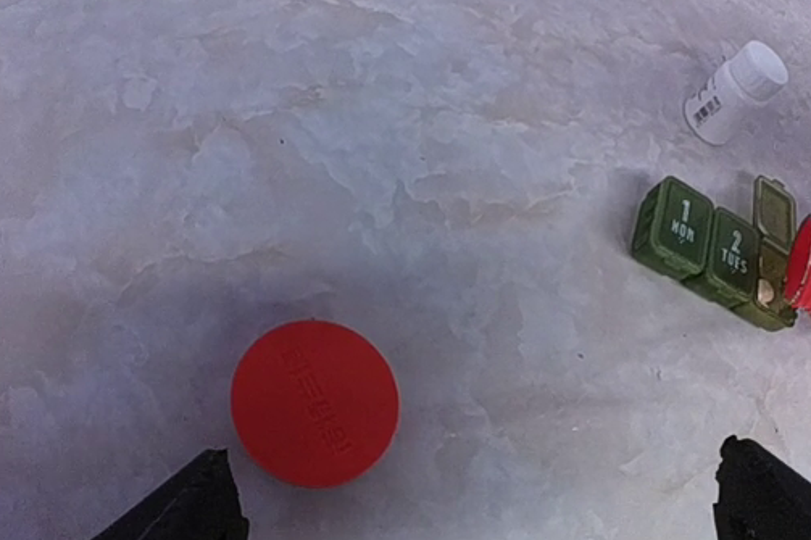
Is the gripper's left side, from the camera's view, the side facing the small white bottle @ (737, 94)?
no
Which direction in the picture, right or left, would the small white bottle @ (737, 94) travel if it were pushed directly away from the gripper?
right
